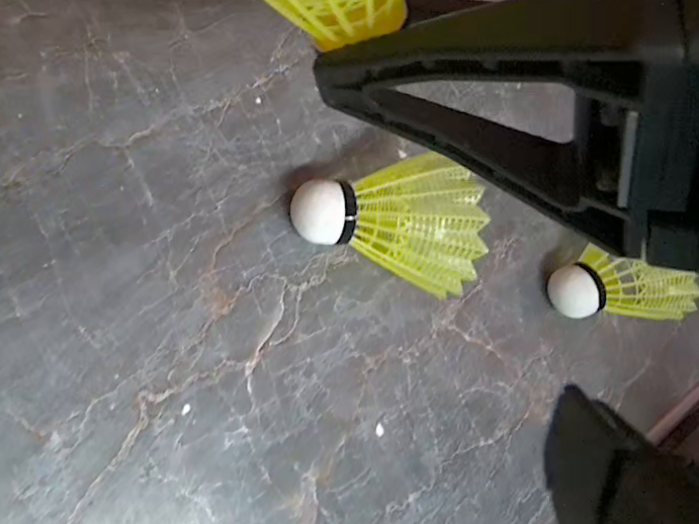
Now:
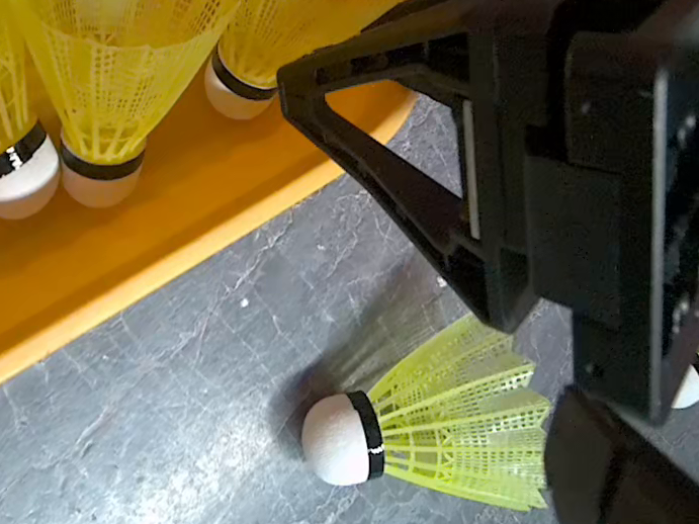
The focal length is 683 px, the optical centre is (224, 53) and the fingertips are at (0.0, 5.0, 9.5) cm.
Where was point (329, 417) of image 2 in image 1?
[315, 192]
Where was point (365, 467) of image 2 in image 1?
[338, 232]
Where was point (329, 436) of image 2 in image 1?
[314, 206]
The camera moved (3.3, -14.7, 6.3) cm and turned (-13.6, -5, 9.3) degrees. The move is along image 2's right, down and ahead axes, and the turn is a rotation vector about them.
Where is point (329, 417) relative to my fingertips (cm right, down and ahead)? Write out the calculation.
Match in image 1: (315, 192)
Lens distortion: small
Without the rotation = (315, 192) rotated by (13.6, 5, -9.3) degrees = (383, 8)
Disparity in y = 8 - 417 = -409 px
Pixels from centre = 8 - 53 = -45 px
Depth = (focal length × move down - pixels from centre × move ahead) / disparity = (683 × (-14.7) - (-45) × 6.3) / (-409) = (-10040.1 - (-283.5)) / (-409) = -9756.6 / (-409) = 23.9 cm
Right of the camera ≈ 3.7 cm
Down from the camera ≈ 11.9 cm
From the fingertips = (right, down, depth) - fingertips = (3.7, 11.9, 23.9) - (0.0, 5.0, 9.5) = (3.7, 6.9, 14.4) cm
Between the fingers? no
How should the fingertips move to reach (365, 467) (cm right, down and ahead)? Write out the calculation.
Match in image 1: (338, 232)
Lens distortion: small
Without the rotation = (338, 232) rotated by (13.6, 5, -9.3) degrees = (410, 43)
Disparity in y = 43 - 467 = -424 px
Pixels from centre = 43 - 53 = -10 px
Depth = (focal length × move down - pixels from centre × move ahead) / disparity = (683 × (-14.7) - (-10) × 6.3) / (-424) = (-10040.1 - (-63)) / (-424) = -9977.1 / (-424) = 23.5 cm
Right of the camera ≈ 4.9 cm
Down from the camera ≈ 13.4 cm
From the fingertips = (right, down, depth) - fingertips = (4.9, 13.4, 23.5) - (0.0, 5.0, 9.5) = (4.9, 8.4, 14.0) cm
Between the fingers? no
